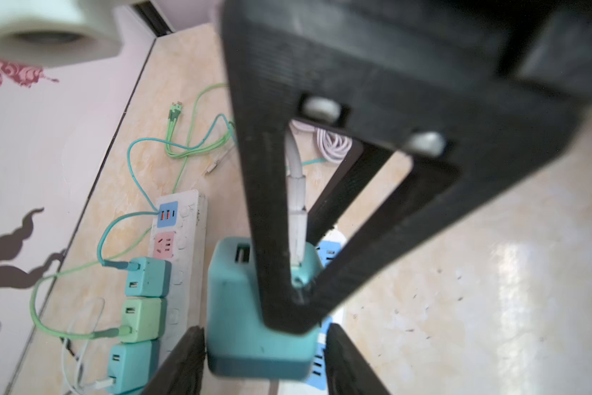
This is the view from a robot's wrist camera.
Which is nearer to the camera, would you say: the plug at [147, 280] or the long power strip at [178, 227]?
The plug
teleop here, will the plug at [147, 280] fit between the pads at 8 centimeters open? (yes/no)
Yes
